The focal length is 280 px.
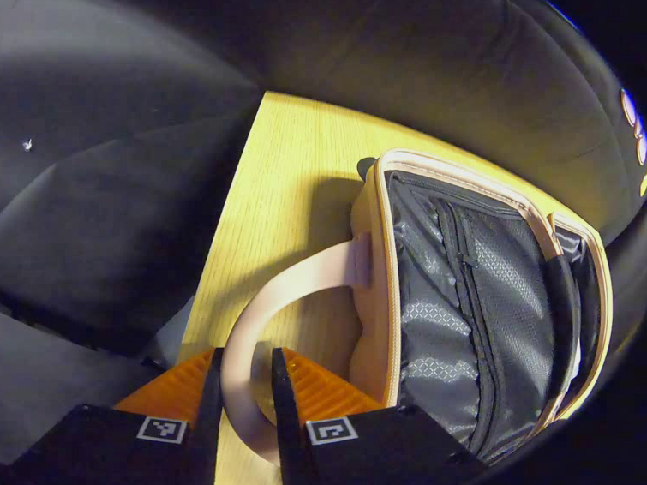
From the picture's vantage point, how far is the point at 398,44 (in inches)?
7.57

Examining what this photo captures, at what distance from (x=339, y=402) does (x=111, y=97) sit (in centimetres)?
35.6

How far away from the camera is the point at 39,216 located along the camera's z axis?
0.651ft

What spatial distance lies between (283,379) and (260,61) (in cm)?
30.3

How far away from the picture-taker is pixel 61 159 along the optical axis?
213 mm

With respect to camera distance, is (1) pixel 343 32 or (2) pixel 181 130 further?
(2) pixel 181 130

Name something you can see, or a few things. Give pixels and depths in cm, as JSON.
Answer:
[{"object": "suitcase handle", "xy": [293, 282], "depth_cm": 14.4}]

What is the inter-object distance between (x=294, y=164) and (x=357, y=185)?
6.2cm

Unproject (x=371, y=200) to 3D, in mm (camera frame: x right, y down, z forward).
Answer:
(31, -29, 173)

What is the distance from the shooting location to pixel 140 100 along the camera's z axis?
22.0cm

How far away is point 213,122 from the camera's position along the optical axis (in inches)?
11.53

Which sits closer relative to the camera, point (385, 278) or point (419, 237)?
point (385, 278)

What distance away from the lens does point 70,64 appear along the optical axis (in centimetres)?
12.7

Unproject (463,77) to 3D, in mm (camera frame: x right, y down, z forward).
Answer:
(169, -191, 219)

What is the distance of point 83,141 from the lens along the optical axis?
0.717 ft

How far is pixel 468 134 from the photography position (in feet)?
1.070

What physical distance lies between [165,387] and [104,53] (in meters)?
0.322

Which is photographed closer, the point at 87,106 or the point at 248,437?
the point at 248,437
